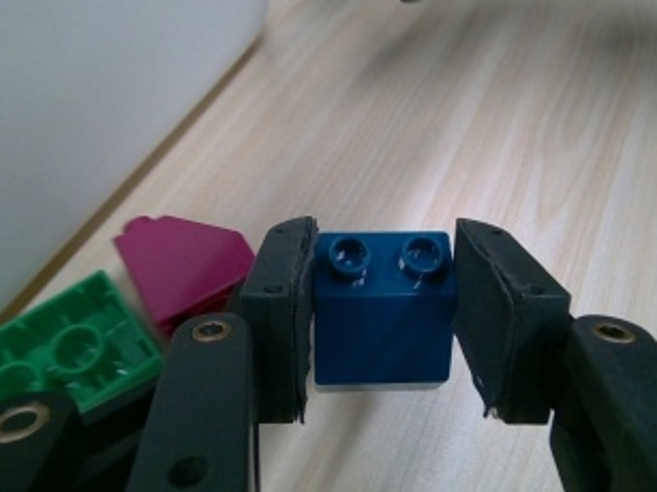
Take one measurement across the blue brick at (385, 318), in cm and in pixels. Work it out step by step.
True size ~ 3.1 cm
Endpoints: (385, 234), (385, 381)
Apparent size = 381 - 234 = 147 px
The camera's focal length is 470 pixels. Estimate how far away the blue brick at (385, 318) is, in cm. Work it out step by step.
Depth = focal length * true size / apparent size = 470 * 3.1 / 147 = 9.9 cm
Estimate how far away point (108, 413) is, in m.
0.065
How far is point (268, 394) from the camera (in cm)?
7.6
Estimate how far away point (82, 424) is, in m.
0.061
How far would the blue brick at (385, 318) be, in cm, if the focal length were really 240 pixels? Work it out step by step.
Depth = focal length * true size / apparent size = 240 * 3.1 / 147 = 5.1 cm
